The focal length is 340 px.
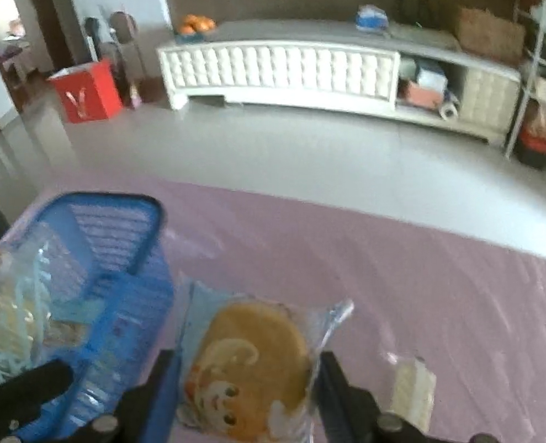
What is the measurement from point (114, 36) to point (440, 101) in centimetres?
182.8

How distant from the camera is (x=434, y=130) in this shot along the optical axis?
4.793 ft

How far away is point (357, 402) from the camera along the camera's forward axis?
0.08 meters

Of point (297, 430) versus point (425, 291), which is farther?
point (425, 291)

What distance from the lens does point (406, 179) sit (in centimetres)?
121.2

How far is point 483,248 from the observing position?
38.3 centimetres

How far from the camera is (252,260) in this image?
386mm

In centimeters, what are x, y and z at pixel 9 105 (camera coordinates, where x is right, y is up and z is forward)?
(-223.2, 113.0, 215.7)

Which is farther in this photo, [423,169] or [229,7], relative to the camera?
[229,7]

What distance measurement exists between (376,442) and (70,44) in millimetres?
3681

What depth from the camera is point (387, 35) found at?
1.24 m

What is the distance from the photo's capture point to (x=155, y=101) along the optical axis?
184.6 centimetres

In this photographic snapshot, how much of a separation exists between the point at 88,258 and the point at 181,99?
1.53m

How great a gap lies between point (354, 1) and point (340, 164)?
91.5cm

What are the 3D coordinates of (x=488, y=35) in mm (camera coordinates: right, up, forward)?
(933, 842, 1075)

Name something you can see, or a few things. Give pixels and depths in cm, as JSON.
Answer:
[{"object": "round golden biscuit", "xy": [254, 371], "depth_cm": 9.8}, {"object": "pale rectangular wafer bar", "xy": [411, 387], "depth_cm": 26.7}]

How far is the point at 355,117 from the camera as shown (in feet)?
5.04

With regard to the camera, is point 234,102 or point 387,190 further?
point 234,102
